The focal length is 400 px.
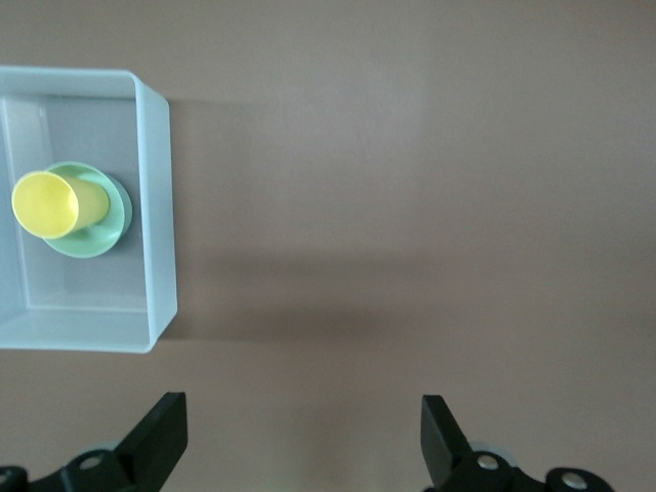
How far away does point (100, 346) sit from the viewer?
1.574 feet

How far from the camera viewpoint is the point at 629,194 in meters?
0.541

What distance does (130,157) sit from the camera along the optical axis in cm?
53.5

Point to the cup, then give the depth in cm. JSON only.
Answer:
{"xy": [56, 203], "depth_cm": 46.7}

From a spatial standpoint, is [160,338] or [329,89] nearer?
[329,89]

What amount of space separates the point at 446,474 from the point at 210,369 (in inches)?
21.20

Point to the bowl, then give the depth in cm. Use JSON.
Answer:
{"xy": [104, 234], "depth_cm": 51.9}

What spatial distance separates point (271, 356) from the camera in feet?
1.935

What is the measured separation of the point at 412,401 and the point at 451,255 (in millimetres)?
232

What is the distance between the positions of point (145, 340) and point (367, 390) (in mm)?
322

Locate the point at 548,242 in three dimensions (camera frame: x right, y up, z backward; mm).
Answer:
(306, 11, -555)

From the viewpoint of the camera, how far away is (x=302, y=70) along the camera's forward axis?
0.511 metres

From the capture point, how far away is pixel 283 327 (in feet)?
1.905

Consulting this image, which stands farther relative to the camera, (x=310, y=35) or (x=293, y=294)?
(x=293, y=294)

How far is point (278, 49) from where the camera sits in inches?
19.91

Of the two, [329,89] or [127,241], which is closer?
[329,89]

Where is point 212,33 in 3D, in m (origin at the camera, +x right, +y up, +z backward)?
(-0.151, 0.277, -0.502)

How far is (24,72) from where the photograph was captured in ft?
1.399

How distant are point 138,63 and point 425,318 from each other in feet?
1.706
